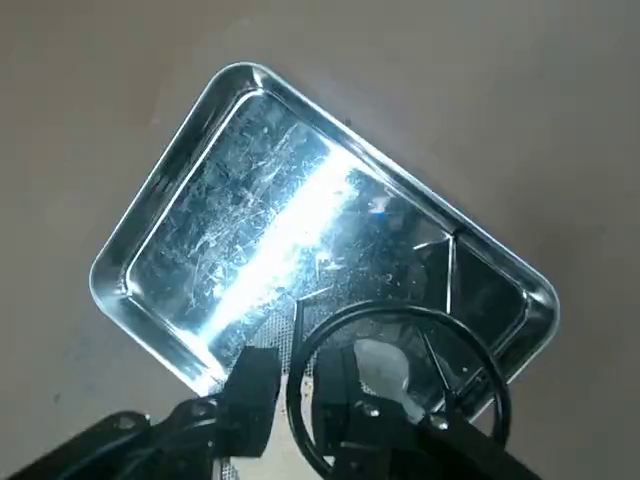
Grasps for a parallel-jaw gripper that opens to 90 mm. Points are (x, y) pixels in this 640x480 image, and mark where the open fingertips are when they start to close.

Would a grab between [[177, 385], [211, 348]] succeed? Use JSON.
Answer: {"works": true}

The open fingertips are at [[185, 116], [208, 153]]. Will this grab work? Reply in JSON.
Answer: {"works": true}

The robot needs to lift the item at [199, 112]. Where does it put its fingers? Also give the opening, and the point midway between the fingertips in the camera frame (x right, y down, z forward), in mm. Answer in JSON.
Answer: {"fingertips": [[288, 142], [327, 72]], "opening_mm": 52, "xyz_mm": [-10, -89, 254]}

